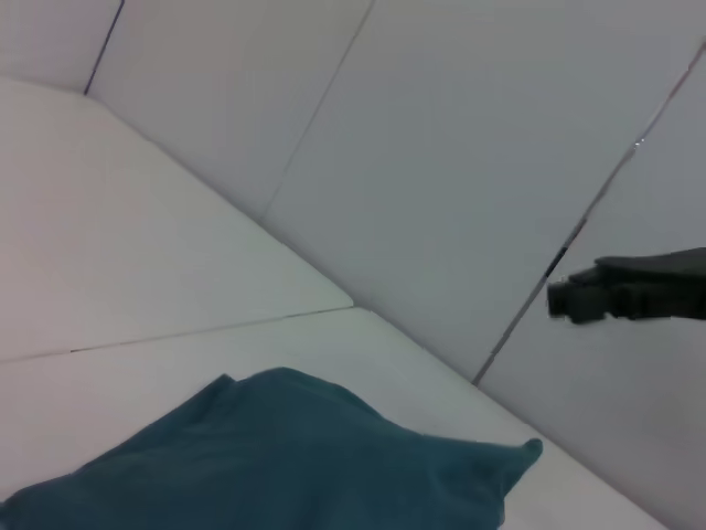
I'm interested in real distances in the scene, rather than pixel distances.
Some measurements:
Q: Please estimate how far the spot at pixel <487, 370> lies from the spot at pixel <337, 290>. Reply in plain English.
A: The distance from the spot at pixel <487, 370> to the spot at pixel <337, 290> is 0.220 metres.
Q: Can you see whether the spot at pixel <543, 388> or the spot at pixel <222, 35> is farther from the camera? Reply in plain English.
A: Measured from the camera, the farther of the spot at pixel <543, 388> and the spot at pixel <222, 35> is the spot at pixel <222, 35>.
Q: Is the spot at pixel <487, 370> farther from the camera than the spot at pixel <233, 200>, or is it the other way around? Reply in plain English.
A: Of the spot at pixel <487, 370> and the spot at pixel <233, 200>, the one sitting further away is the spot at pixel <233, 200>.
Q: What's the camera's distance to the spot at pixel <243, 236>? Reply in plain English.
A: Along the camera's viewing axis, the spot at pixel <243, 236> is 0.903 metres out.
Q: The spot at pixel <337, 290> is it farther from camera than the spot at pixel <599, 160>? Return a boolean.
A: True
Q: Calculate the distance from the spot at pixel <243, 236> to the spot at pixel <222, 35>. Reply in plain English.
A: Going straight from the spot at pixel <243, 236> to the spot at pixel <222, 35> covers 0.319 metres.
